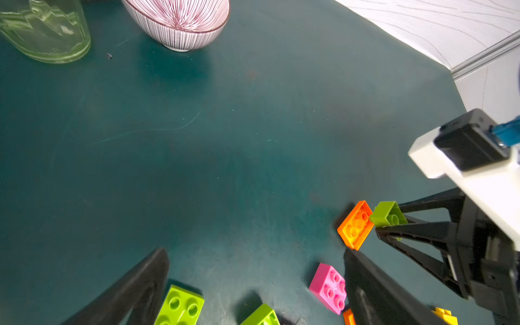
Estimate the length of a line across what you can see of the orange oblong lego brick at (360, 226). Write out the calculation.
Real span ≈ 3.9 cm
Opposite edges: (346, 216), (369, 233)
Span in pixels = √((369 − 346)² + (233 − 216)²) = 29 px
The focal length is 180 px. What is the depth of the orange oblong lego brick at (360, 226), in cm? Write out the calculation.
Distance from the camera = focal length × real span / span in pixels = 180 × 3.9 / 29 = 24.2 cm
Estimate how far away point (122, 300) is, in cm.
6.4
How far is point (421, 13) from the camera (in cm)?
46.4
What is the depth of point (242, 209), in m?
0.199
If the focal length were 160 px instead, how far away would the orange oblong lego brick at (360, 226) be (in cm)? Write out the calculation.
Distance from the camera = focal length × real span / span in pixels = 160 × 3.9 / 29 = 21.5 cm
